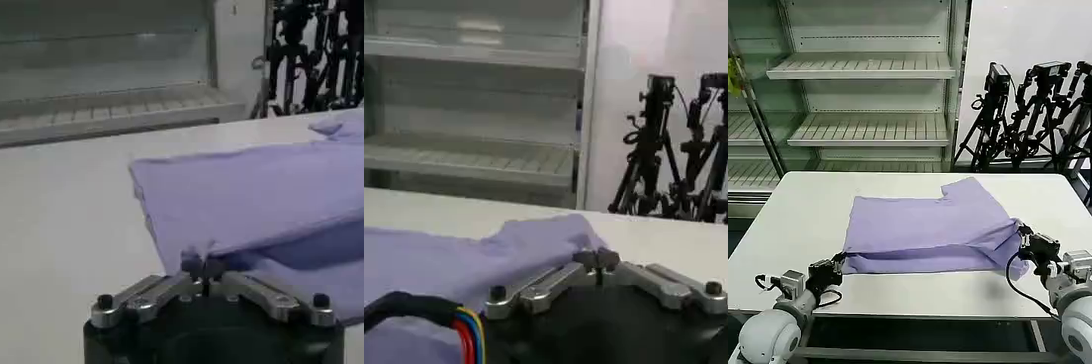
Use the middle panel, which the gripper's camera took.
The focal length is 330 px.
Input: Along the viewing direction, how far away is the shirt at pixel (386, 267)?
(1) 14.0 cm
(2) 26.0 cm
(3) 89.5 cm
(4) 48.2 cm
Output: (4)
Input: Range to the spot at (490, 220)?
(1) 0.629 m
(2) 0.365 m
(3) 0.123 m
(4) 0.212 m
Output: (1)
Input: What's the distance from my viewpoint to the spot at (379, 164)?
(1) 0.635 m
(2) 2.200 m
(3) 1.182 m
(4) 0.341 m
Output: (3)
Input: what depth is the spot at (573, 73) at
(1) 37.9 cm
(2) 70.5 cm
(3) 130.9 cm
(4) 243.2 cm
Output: (3)
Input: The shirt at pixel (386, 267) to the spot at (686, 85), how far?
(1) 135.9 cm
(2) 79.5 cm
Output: (1)
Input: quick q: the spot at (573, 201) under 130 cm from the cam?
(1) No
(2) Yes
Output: (2)
